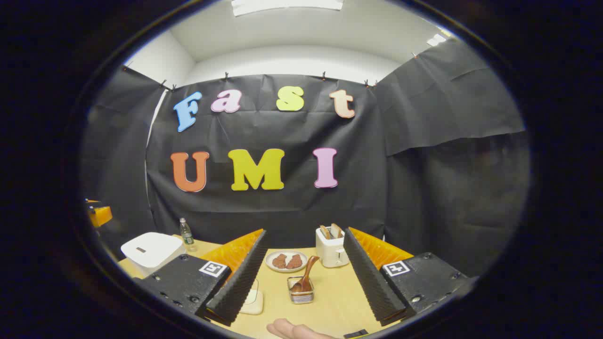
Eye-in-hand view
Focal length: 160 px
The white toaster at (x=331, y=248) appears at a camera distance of 21.6 in.
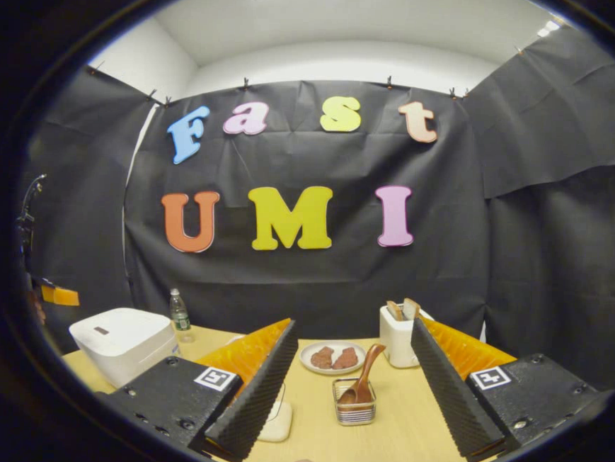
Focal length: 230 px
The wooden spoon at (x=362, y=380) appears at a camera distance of 13.9 in.
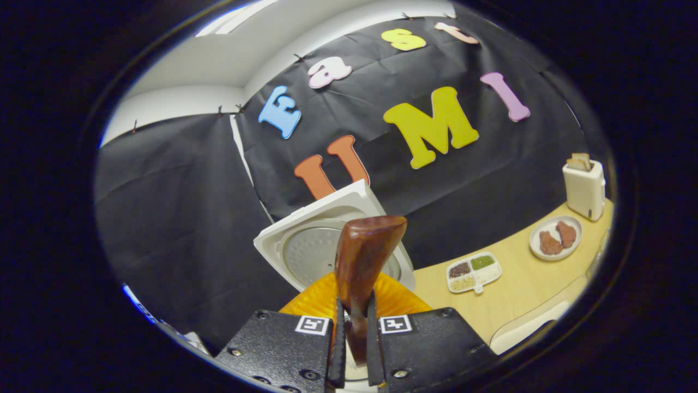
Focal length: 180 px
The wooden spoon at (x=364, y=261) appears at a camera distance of 2.9 in.
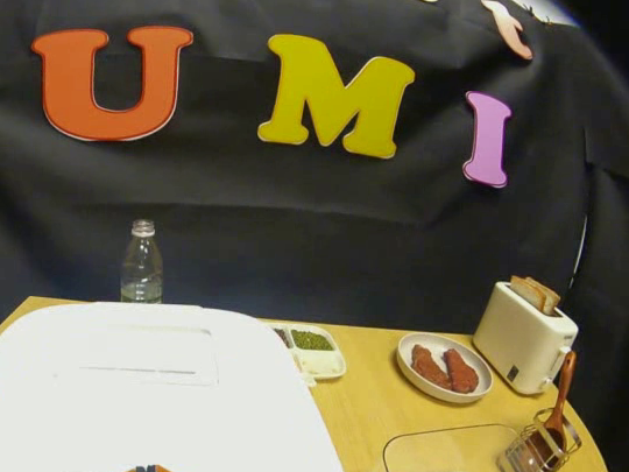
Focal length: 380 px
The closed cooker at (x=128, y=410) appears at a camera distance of 7.2 in.
